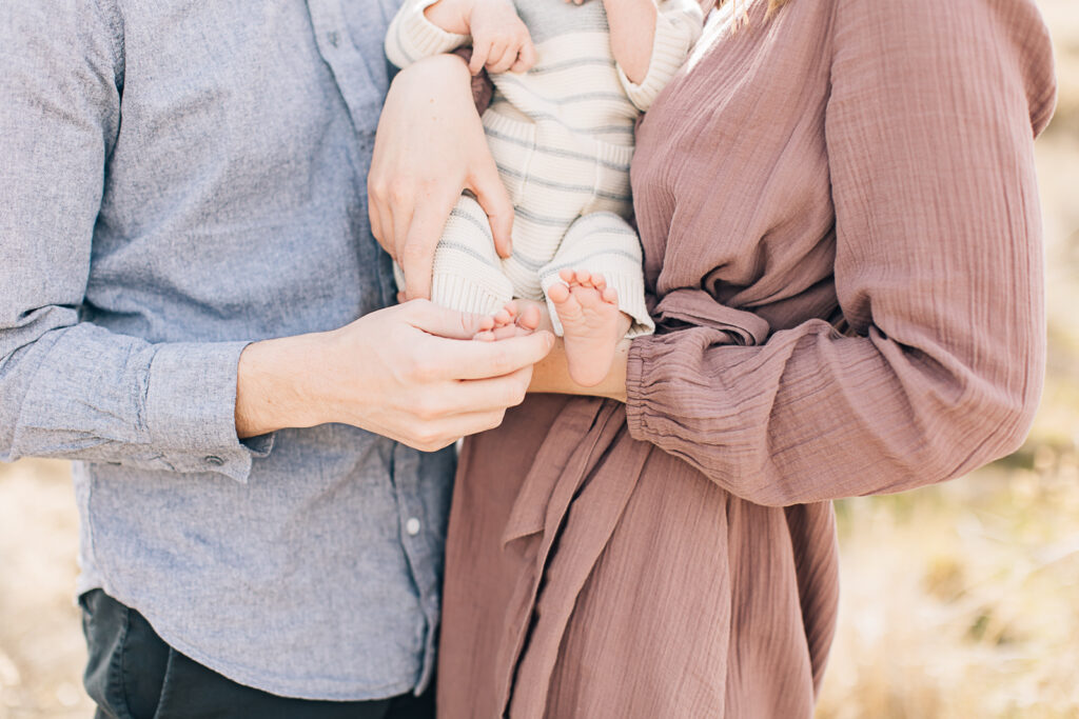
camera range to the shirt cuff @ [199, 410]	700 mm
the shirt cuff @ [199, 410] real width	67 mm
